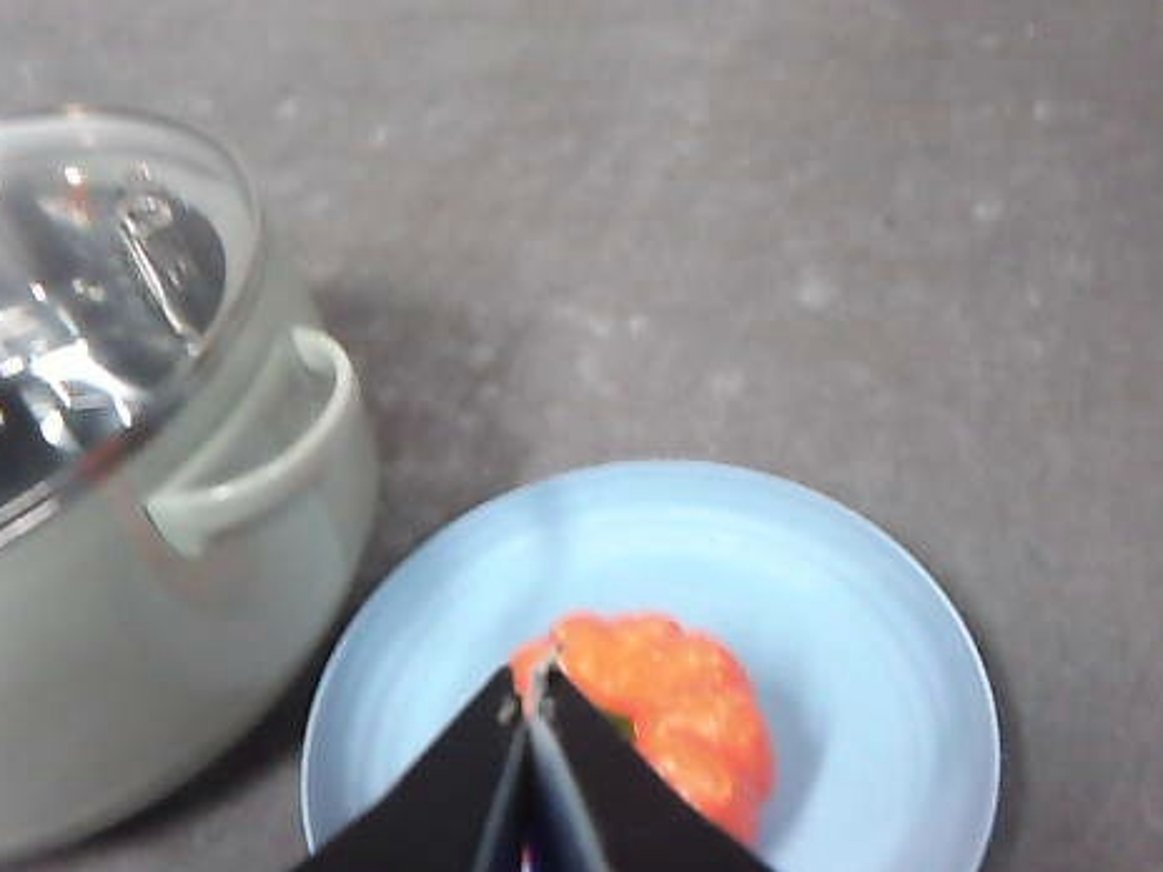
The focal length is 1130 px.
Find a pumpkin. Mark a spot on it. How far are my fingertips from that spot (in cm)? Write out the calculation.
Where the fingertips would meet: at (527, 695), depth ~ 13.4 cm
Pumpkin: at (672, 720), depth ~ 29.1 cm
Forward = object depth - fingertip depth = 29.1 - 13.4 = 15.7 cm
Right of the fingertips ~ 3.7 cm
Down from the fingertips ~ 3.7 cm
Distance = sqrt(forward**2 + right**2 + down**2) = sqrt(15.7**2 + 3.7**2 + 3.7**2) = 16.5 cm
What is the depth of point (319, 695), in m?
0.35
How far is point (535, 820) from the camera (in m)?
0.11
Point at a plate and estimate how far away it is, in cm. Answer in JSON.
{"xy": [860, 710], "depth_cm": 34.0}
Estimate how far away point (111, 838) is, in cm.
36.4
